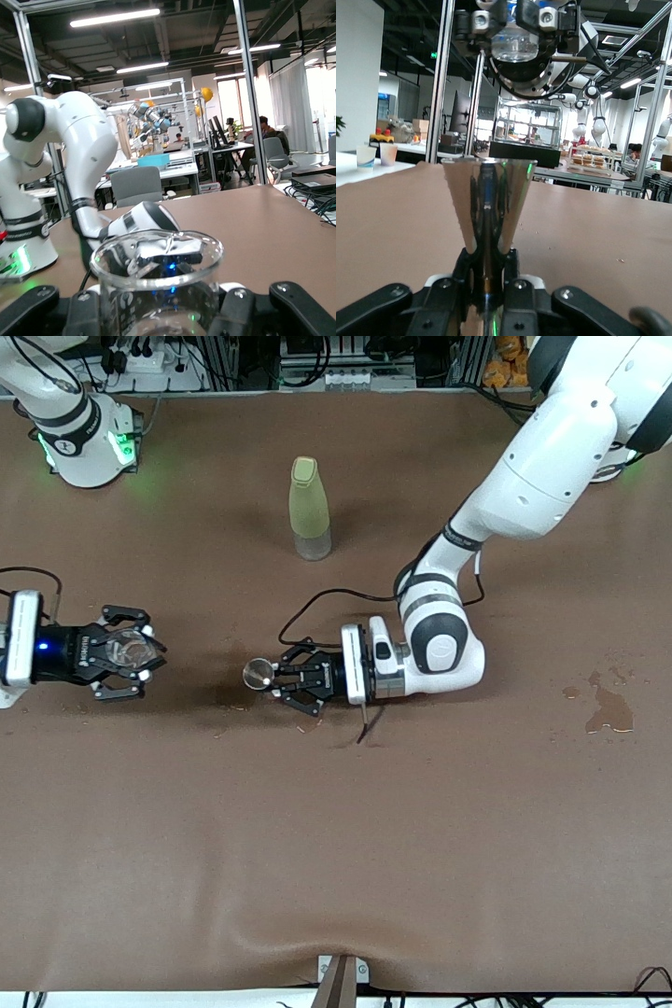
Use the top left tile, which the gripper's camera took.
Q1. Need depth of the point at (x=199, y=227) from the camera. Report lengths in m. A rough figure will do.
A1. That's 1.03 m.

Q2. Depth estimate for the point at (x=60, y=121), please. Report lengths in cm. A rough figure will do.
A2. That's 62 cm.

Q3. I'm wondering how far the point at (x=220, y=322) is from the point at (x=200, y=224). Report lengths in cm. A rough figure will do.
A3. It comes to 100 cm.

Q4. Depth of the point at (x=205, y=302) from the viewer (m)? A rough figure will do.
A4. I'd say 0.10 m.

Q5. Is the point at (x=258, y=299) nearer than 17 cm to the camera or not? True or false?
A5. True.

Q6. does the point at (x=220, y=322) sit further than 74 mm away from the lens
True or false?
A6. True.

